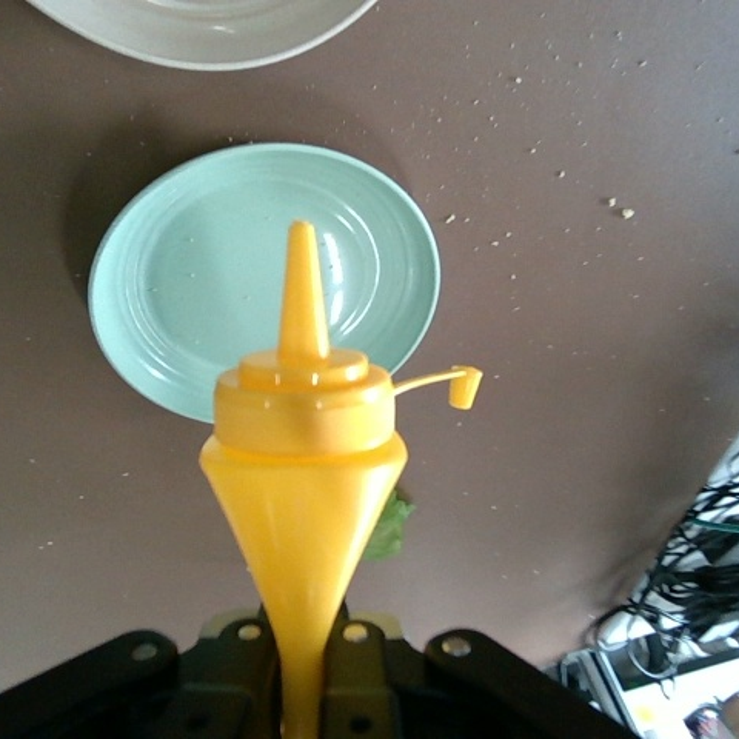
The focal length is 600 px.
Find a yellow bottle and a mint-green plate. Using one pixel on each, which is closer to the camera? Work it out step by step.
Yellow bottle: pixel (304, 454), depth: about 11.2 cm
Mint-green plate: pixel (187, 277), depth: about 33.9 cm
Compare the depths: 11.2 < 33.9
Closer: yellow bottle
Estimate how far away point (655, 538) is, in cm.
78.2
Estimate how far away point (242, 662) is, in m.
0.107
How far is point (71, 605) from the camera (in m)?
0.568
